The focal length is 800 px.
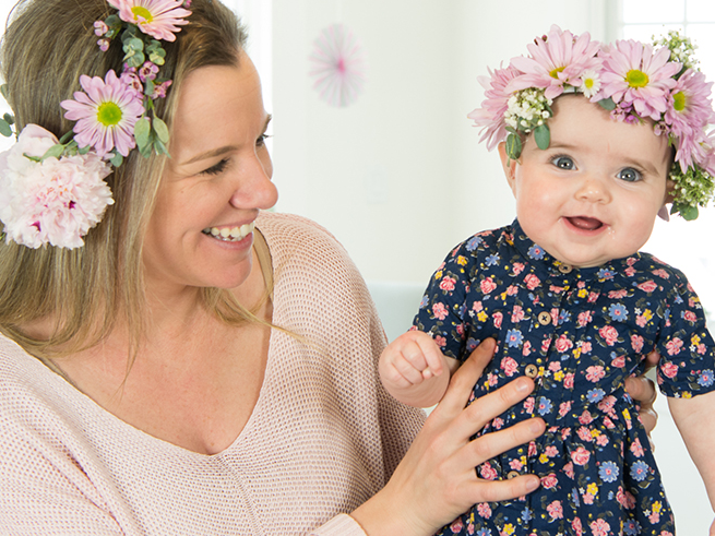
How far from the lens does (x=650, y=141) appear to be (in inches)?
41.4

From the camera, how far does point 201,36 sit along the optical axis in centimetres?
117

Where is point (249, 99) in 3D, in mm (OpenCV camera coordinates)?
(-158, -247, 1183)

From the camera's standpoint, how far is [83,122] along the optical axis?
3.65 feet

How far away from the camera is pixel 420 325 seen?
47.0 inches

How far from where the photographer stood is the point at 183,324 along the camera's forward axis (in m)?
1.35

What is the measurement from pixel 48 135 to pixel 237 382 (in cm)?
48

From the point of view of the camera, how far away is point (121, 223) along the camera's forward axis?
1226 mm

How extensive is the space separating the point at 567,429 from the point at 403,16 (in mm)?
3022

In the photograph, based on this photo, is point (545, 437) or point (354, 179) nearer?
point (545, 437)

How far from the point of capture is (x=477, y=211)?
373 centimetres

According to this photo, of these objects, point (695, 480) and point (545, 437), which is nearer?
point (545, 437)

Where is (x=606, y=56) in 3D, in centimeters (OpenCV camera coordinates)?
(34, -29, 107)

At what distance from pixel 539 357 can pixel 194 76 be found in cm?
64

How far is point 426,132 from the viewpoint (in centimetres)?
391

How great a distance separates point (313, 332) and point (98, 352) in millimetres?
347

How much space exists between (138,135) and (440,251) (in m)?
2.99

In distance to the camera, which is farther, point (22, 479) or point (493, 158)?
point (493, 158)

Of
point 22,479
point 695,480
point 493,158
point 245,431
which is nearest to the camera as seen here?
point 22,479

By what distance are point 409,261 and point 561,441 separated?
114 inches

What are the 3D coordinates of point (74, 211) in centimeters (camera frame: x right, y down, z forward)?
(-39, -8, 112)

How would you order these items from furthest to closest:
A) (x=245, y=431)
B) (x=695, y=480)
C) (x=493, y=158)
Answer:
(x=493, y=158) → (x=695, y=480) → (x=245, y=431)

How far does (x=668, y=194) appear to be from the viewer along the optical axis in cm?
113
